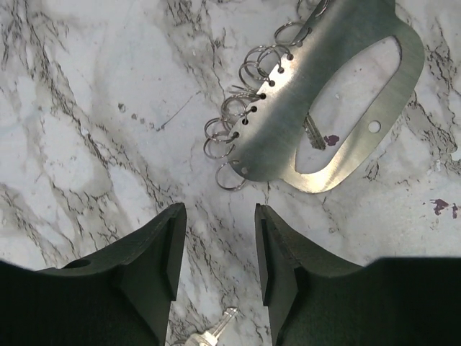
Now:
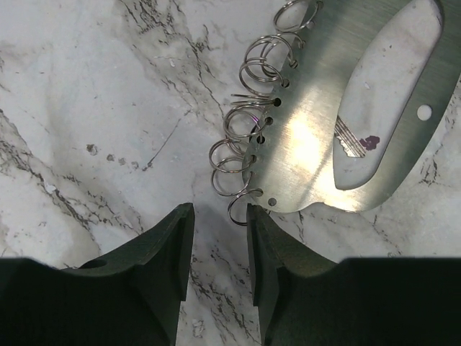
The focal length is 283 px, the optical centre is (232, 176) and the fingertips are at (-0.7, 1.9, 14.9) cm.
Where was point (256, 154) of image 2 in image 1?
[240, 132]
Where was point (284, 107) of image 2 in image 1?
[268, 101]
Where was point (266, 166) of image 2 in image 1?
[246, 144]
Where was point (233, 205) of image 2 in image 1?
[220, 172]
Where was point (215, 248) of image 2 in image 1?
[199, 200]
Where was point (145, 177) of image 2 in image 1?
[157, 136]
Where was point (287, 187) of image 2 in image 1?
[260, 162]
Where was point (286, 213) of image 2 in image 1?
[257, 182]
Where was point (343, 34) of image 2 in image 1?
[323, 55]
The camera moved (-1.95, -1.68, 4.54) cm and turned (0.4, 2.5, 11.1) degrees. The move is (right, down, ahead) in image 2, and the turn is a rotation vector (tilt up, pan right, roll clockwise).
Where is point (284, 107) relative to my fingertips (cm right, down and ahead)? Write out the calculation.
Match in image 1: (268, 101)
Lens distortion: small
Without the rotation = (268, 101) rotated by (-0.4, -2.5, -11.1) degrees = (241, 99)
Shift in x = 241 - 284 = -43 px
Pixels from centre = 241 - 232 = 9 px
Depth = (focal length * move right - pixels from centre * move ahead) / shift = (283 * (-1.95) - 9 * 4.54) / (-43) = (-551.85 - 40.86) / (-43) = -592.71 / (-43) = 13.8 cm
Right of the camera = (x - centre x) * depth / focal length = (284 - 232) * 13.8 / 283 = 2.5 cm
Down from the camera = (y - centre y) * depth / focal length = (107 - 176) * 13.8 / 283 = -3.4 cm
Offset = (right, down, depth) - fingertips = (2.5, -3.4, 13.8) - (-0.7, 1.9, 14.9) = (3.2, -5.3, -1.1) cm
Between the fingers? no
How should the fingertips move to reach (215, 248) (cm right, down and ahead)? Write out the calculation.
Match in image 1: (199, 200)
Lens distortion: small
Without the rotation = (199, 200) rotated by (-0.4, -2.5, -11.1) degrees = (192, 209)
Shift in y = 209 - 248 = -39 px
Pixels from centre = 209 - 176 = 33 px
Depth = (focal length * move down - pixels from centre * move ahead) / shift = (283 * (-1.68) - 33 * 4.54) / (-39) = (-475.44 - 149.82) / (-39) = -625.26 / (-39) = 16.0 cm
Right of the camera = (x - centre x) * depth / focal length = (215 - 232) * 16.0 / 283 = -1.0 cm
Down from the camera = (y - centre y) * depth / focal length = (248 - 176) * 16.0 / 283 = 4.1 cm
Offset = (right, down, depth) - fingertips = (-1.0, 4.1, 16.0) - (-0.7, 1.9, 14.9) = (-0.3, 2.2, 1.1) cm
Between the fingers? no
